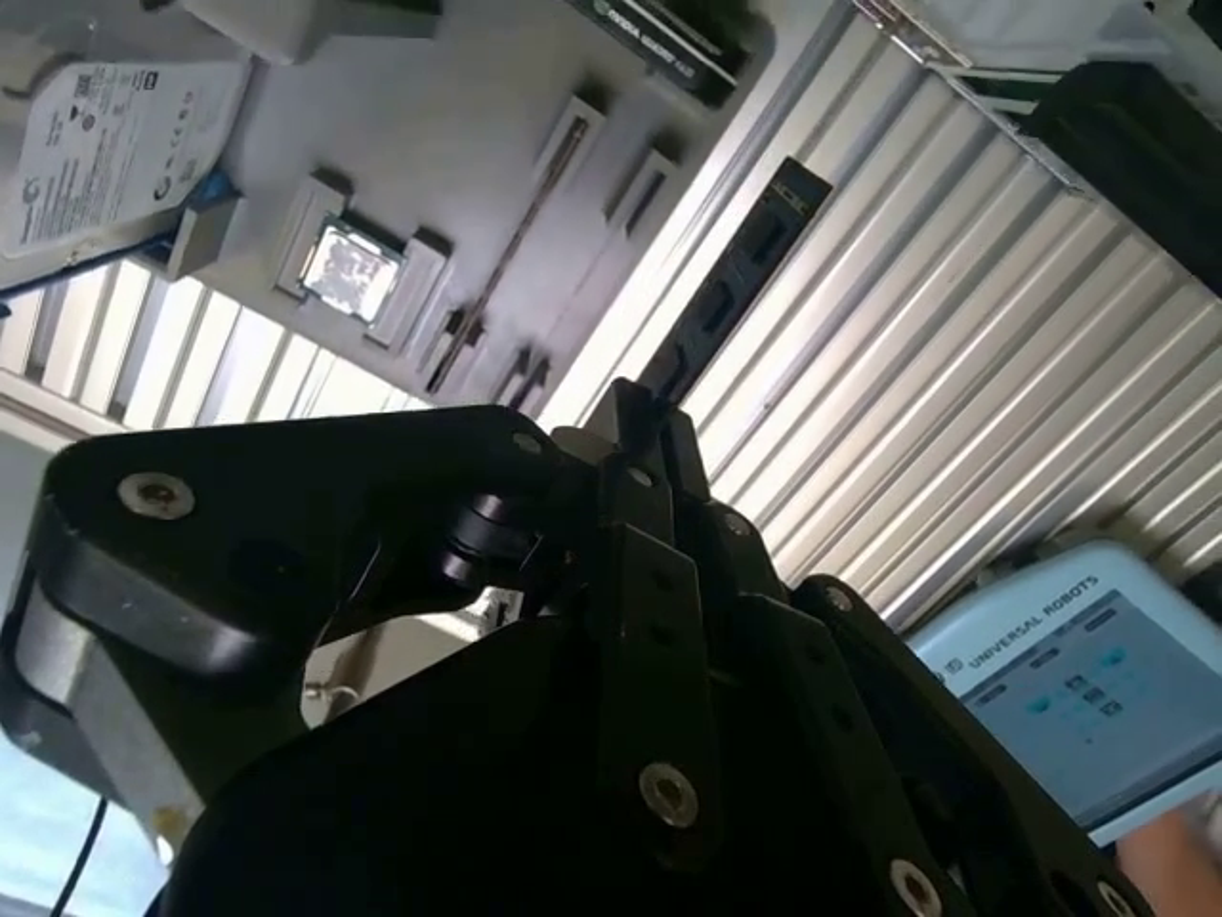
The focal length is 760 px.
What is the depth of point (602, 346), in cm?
35.5
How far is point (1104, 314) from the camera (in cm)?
34.7
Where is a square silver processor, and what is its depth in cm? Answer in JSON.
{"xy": [350, 276], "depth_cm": 32.2}
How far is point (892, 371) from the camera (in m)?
0.363
